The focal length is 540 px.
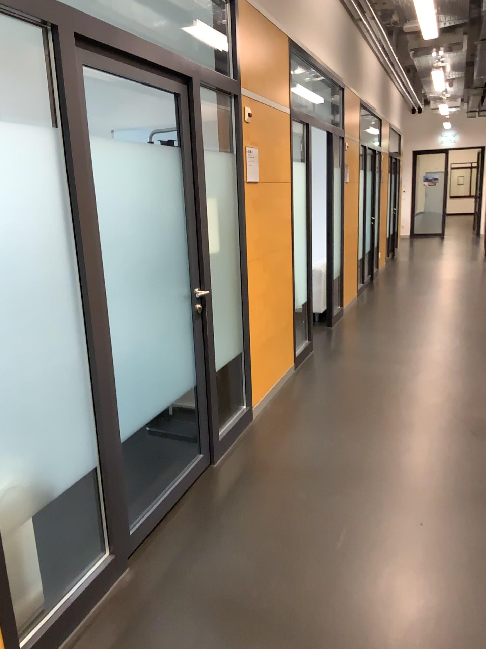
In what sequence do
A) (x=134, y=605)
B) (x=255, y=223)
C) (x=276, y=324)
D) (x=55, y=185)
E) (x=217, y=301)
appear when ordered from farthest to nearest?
(x=276, y=324) → (x=255, y=223) → (x=217, y=301) → (x=134, y=605) → (x=55, y=185)

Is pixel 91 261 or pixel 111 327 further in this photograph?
pixel 111 327

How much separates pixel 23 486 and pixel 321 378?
3066 millimetres

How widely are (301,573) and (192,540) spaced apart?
0.52 metres

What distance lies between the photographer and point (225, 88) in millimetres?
3027

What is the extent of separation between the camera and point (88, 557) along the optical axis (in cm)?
231

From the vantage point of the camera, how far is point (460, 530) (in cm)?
242

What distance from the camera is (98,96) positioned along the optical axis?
396 cm

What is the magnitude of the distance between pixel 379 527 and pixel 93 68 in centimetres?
226

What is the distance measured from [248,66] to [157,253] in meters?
1.60

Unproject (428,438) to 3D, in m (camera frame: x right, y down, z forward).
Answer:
(1.13, 0.74, 3.30)

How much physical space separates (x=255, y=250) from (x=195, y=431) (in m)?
1.25

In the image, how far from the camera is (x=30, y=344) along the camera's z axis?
1724 millimetres

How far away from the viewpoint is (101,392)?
2.05 metres

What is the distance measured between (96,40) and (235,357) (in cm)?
203

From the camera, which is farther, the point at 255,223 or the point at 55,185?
the point at 255,223

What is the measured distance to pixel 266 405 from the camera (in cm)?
397

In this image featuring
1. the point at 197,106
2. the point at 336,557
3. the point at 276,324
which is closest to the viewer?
the point at 336,557

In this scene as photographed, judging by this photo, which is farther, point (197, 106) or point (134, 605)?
point (197, 106)

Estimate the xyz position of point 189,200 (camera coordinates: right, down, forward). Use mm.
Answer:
(-264, -592, 2734)

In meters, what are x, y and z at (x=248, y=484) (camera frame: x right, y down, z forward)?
(0.03, 0.89, 2.88)

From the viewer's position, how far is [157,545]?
94.3 inches

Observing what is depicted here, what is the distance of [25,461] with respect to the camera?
1731mm
